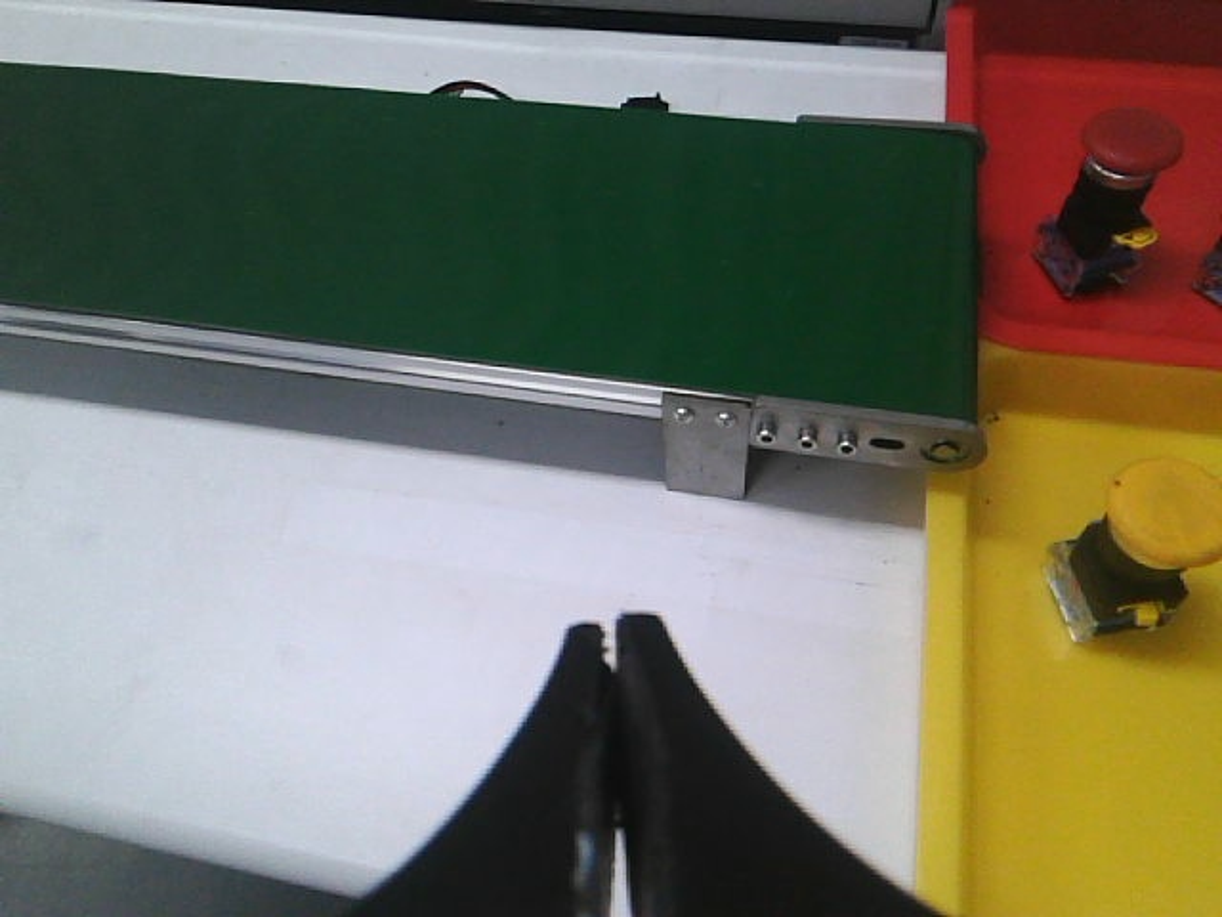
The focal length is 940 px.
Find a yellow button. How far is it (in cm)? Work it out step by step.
Position in the image: (1165, 501)
Endpoints: (1164, 459), (1164, 568)
Span in the image = 568 - 459 = 109 px
Real span: about 3.6 cm
Distance from the camera = focal length * real span / span in the image = 940 * 3.6 / 109 = 31.0 cm
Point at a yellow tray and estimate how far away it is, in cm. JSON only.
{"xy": [1072, 755], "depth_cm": 32.7}
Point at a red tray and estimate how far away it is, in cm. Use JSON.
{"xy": [1033, 67], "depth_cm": 52.2}
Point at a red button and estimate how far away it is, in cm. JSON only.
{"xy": [1131, 142], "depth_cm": 37.7}
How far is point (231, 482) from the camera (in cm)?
41.9
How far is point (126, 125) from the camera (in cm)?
44.4
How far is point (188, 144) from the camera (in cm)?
43.3
